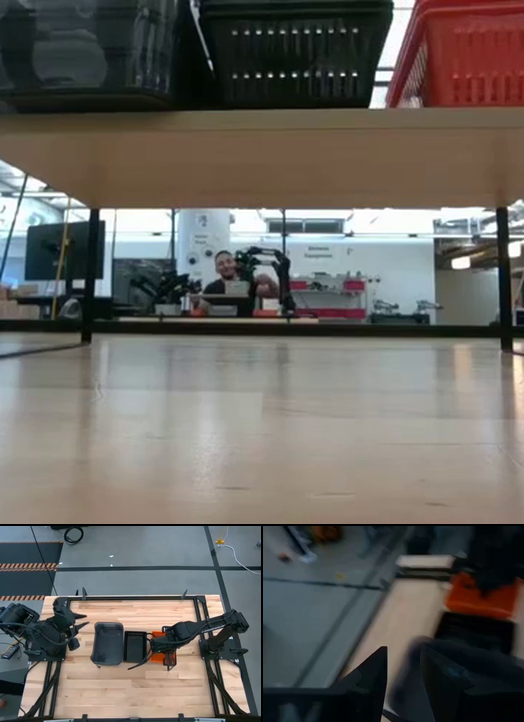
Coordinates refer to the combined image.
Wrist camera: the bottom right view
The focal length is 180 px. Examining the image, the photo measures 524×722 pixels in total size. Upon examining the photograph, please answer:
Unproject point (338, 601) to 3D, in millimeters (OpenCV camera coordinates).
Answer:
(-726, -295, 2300)

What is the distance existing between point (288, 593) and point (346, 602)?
46.99 inches

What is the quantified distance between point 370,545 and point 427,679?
3298 millimetres

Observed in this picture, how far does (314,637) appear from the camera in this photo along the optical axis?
6.540 ft

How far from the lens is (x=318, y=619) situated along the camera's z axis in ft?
7.122

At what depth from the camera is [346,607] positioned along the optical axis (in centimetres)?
218.0

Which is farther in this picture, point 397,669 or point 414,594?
point 414,594

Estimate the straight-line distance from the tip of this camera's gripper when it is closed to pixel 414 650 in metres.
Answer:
0.241

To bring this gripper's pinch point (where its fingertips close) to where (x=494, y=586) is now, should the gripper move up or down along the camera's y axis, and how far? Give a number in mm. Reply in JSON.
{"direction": "up", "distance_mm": 98}

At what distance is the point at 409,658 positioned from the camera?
1.143ft

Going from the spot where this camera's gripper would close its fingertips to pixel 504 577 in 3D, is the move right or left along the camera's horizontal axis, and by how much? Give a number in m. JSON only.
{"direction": "right", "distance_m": 0.201}

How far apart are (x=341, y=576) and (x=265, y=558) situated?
251.5 cm

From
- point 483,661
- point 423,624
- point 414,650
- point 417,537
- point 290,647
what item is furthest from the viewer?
point 417,537

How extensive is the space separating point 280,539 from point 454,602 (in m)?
4.323

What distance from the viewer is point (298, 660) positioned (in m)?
1.848

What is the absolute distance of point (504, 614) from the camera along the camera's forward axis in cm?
37.9

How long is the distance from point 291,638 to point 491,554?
89.02 inches

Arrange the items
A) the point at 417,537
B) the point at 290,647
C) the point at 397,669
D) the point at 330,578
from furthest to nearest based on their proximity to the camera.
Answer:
the point at 330,578 > the point at 417,537 > the point at 290,647 > the point at 397,669

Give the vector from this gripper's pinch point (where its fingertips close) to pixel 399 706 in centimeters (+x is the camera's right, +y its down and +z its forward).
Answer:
(0.2, 14.2, 23.1)

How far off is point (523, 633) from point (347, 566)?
267.7cm

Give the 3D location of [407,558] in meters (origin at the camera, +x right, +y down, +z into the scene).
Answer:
(0.077, -0.367, 0.989)

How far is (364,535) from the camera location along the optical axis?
9.890 feet

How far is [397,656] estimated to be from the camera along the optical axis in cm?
62.3

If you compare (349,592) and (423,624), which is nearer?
(423,624)

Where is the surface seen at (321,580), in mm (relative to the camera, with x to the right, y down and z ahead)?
(-1114, -672, 2719)

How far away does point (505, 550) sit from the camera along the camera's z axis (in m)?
0.312

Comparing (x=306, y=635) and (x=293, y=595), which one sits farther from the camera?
(x=293, y=595)
